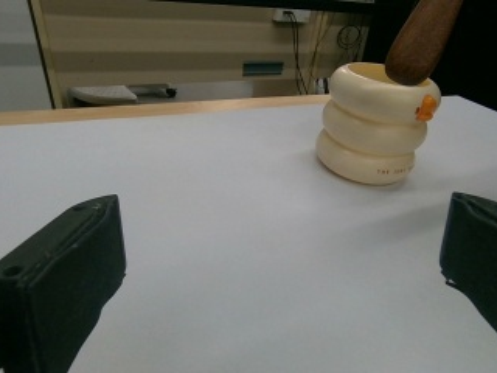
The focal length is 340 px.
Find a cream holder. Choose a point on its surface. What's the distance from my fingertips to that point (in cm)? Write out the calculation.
Where the fingertips would meet: pixel (276, 209), depth ≈ 11.4 cm
Cream holder: pixel (378, 112), depth ≈ 29.0 cm
Forward = object depth − fingertip depth = 29.0 − 11.4 = 17.6 cm
Right of the fingertips ≈ 10.3 cm
Down from the fingertips ≈ -7.1 cm
Straight-line distance = √(forward² + right² + down²) = √(17.6² + 10.3² + (-7.1)²) = 21.6 cm
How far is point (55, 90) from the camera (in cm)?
126.1
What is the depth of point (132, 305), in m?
0.20
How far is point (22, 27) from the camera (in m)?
1.10
